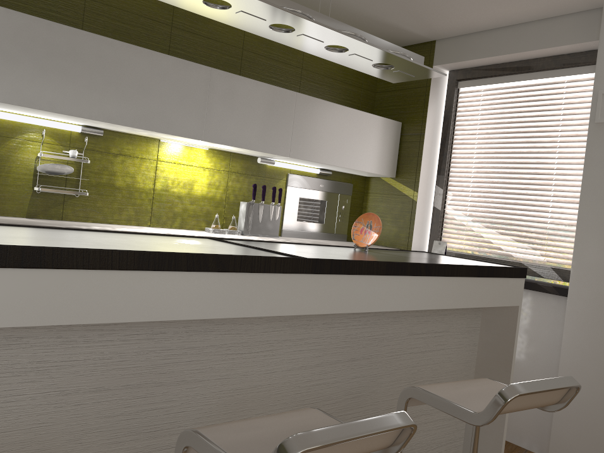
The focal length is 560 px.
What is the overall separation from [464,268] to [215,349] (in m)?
1.18

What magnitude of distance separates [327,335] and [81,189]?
1.67m

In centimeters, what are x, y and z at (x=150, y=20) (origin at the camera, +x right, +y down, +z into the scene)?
(-91, -123, 334)

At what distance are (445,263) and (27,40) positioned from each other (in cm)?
220

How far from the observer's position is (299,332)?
219 centimetres

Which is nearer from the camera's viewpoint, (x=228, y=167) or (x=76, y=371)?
(x=76, y=371)

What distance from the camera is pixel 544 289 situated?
11.0ft

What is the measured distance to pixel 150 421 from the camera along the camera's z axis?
182cm

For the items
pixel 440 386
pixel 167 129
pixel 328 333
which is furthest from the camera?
pixel 167 129

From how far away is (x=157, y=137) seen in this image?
336cm

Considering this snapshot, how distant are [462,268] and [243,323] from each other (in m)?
1.05

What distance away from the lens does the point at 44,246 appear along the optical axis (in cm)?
143

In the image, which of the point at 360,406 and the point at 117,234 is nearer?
the point at 117,234

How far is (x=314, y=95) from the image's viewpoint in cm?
419

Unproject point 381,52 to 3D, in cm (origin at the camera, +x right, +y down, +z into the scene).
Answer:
(33, -73, 233)

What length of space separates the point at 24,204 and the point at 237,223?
1.35 meters

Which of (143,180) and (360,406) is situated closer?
(360,406)

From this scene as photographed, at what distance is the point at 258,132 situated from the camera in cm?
351

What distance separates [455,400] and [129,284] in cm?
109

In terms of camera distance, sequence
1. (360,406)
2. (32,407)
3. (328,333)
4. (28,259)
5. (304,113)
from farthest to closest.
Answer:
(304,113), (360,406), (328,333), (32,407), (28,259)

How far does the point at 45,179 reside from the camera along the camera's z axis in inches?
121

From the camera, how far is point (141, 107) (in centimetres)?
302

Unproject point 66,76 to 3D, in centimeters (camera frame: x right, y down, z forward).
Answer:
(-116, -74, 276)
